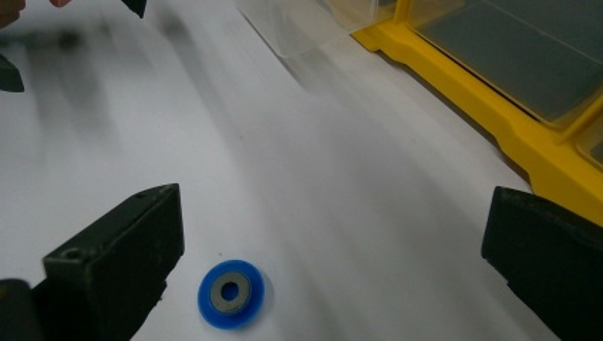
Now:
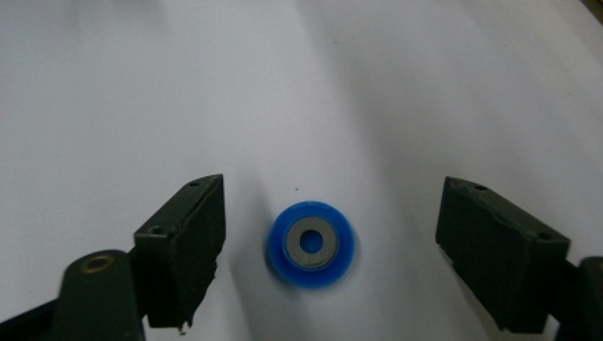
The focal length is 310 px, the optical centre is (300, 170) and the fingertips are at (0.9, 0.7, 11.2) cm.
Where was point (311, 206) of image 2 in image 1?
[228, 263]
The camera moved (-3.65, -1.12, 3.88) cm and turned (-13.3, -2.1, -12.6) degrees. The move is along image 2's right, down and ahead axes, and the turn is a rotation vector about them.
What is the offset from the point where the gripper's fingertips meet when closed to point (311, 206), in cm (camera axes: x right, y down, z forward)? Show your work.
In image 1: (228, 263)
Lens distortion: small
Without the rotation = (228, 263) rotated by (13.3, 2.1, 12.6) degrees = (232, 173)
Disparity in x = 232 - 311 = -79 px
Pixels from centre = 232 - 300 = -68 px
Depth = (focal length * move right - pixels from centre * move ahead) / disparity = (310 * (-3.65) - (-68) * 3.88) / (-79) = (-1131.5 - (-263.84)) / (-79) = -867.66 / (-79) = 11.0 cm
Right of the camera = (x - centre x) * depth / focal length = (311 - 300) * 11.0 / 310 = 0.4 cm
Down from the camera = (y - centre y) * depth / focal length = (206 - 170) * 11.0 / 310 = 1.3 cm
From the fingertips = (right, down, depth) - fingertips = (0.4, 1.3, 11.0) - (0.9, 0.7, 11.2) = (-0.5, 0.6, -0.2) cm
Between the fingers? yes
